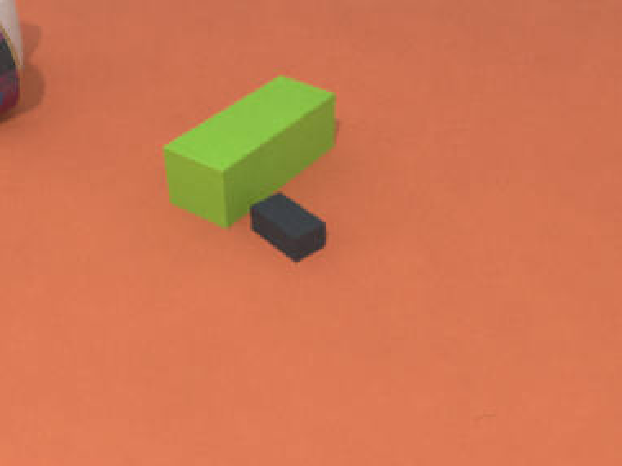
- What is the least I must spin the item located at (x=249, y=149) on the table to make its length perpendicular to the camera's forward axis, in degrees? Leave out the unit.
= 55
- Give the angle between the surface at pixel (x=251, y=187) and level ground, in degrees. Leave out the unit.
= 90
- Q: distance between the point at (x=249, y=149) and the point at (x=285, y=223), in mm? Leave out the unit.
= 49
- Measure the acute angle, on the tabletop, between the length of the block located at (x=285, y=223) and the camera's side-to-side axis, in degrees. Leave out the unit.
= 49
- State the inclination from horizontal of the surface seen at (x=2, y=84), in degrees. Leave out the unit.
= 82
